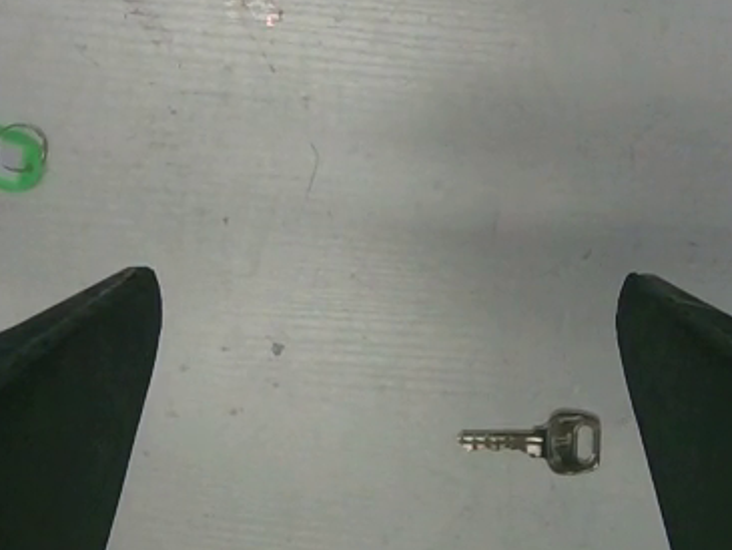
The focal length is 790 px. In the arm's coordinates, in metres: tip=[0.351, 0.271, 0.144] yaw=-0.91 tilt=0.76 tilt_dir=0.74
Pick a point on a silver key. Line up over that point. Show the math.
Silver key: pixel (564, 442)
Going straight down, the gripper lands at: (424, 200)
Gap right in the picture ≈ 0.053 m
Gap up in the picture ≈ -0.091 m
Picture right, in the arm's axes = (cos(yaw), sin(yaw)) = (cos(-0.91), sin(-0.91)) = (0.614, -0.790)
Picture up, in the arm's axes = (-sin(yaw), cos(yaw)) = (0.790, 0.614)
Move = gap right * picture right + gap up * picture up = 0.053 * (0.614, -0.790) + (-0.091) * (0.790, 0.614) = (-0.039, -0.098) m
Goal = tip + move = (0.351, 0.271) + (-0.039, -0.098) = (0.312, 0.173) m
Distance to move = sqrt((-0.039)^2 + (-0.098)^2) = 0.105 m
Lined up before moving (within 0.02 m)? 0.105 >= 0.02, so no
